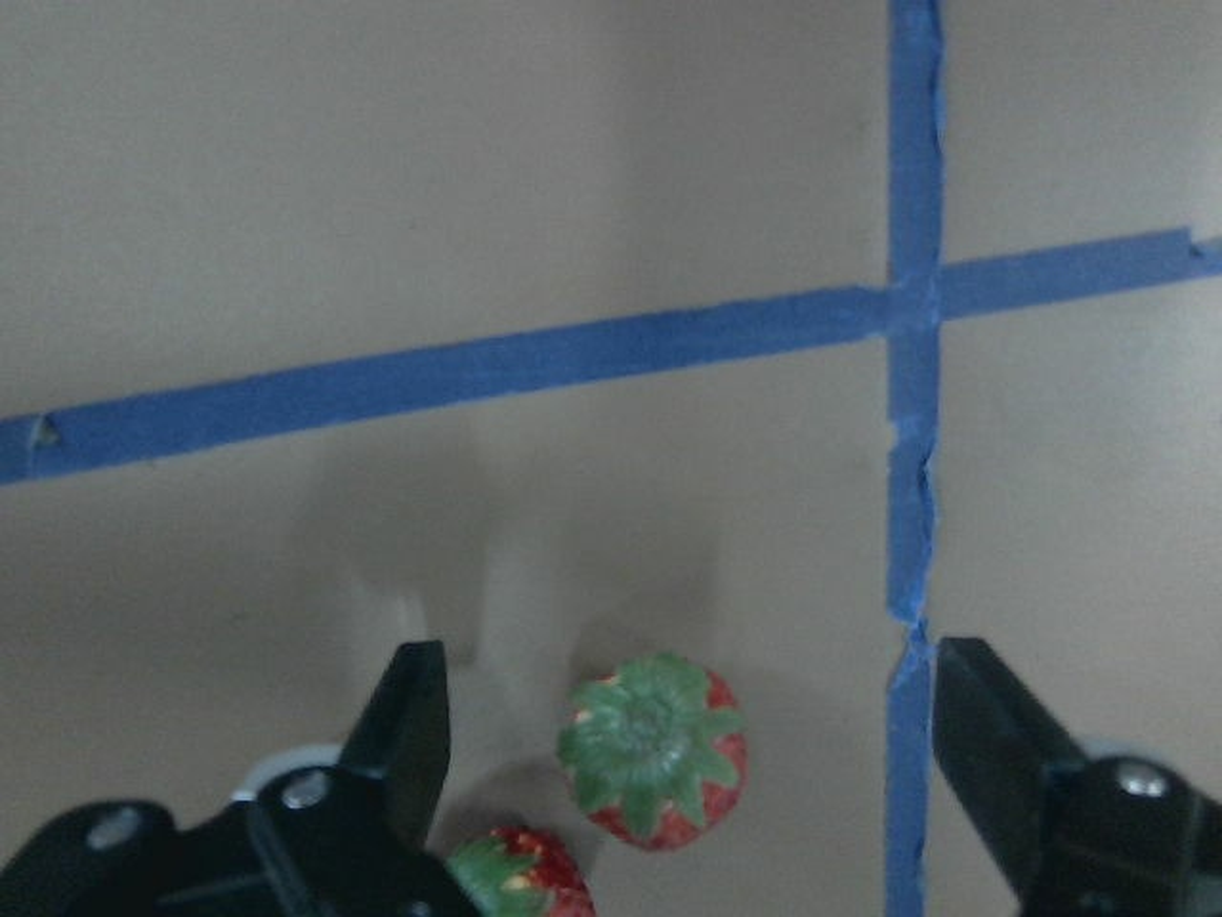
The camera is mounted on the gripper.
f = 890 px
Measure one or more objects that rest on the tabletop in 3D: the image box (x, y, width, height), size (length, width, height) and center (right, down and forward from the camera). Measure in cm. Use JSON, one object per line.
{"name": "red strawberry", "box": [558, 653, 189, 197], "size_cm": [2.9, 2.2, 3.0], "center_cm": [0.6, 4.5, 15.1]}

